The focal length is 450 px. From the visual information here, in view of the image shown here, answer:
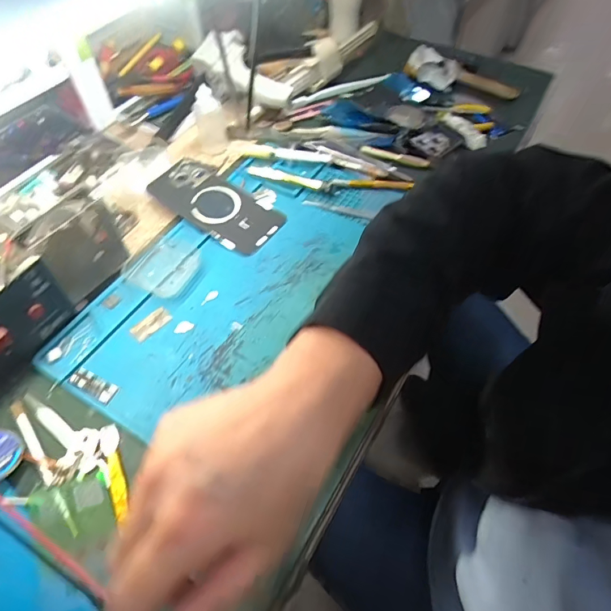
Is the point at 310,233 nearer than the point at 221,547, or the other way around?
the point at 221,547

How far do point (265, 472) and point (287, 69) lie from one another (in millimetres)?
617

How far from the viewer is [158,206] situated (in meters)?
0.518

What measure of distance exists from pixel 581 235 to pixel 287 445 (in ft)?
0.716

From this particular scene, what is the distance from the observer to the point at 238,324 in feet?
1.391

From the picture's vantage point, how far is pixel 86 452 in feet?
1.167

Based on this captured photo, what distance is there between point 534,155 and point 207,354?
0.311 m

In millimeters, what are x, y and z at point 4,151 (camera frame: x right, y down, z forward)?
(-382, -196, 565)

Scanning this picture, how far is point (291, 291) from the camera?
44.6 cm

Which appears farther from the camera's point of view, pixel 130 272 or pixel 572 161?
pixel 130 272

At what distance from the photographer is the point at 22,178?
0.547 m

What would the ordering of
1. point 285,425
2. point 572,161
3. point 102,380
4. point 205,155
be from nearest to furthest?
point 285,425
point 572,161
point 102,380
point 205,155

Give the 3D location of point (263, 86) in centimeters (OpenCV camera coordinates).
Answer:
(-5.3, -27.7, 56.5)

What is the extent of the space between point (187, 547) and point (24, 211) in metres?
0.479

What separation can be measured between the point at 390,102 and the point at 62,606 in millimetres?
612

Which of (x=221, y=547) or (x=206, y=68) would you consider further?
(x=206, y=68)

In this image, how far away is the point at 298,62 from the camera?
0.627 meters

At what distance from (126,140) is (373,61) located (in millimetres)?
413

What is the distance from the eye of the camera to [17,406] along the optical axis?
37.5cm

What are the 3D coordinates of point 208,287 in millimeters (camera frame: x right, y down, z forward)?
(-98, -19, 448)

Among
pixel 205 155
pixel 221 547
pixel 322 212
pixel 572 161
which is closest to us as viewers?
pixel 221 547

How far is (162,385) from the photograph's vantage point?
1.275 ft

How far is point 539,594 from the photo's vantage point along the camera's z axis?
0.283m
